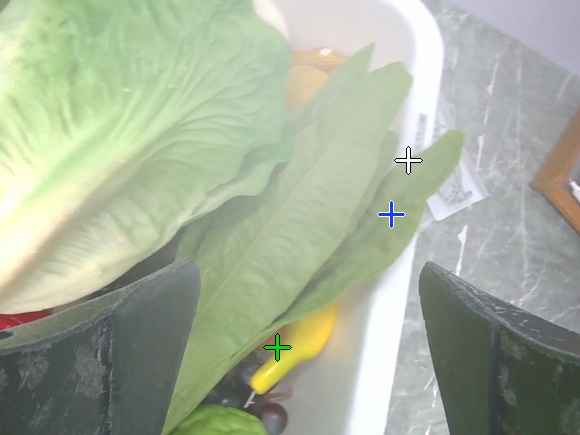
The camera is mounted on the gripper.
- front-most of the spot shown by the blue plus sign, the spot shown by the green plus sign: spot shown by the blue plus sign
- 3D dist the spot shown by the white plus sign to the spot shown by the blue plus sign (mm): 41
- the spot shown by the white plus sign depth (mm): 243
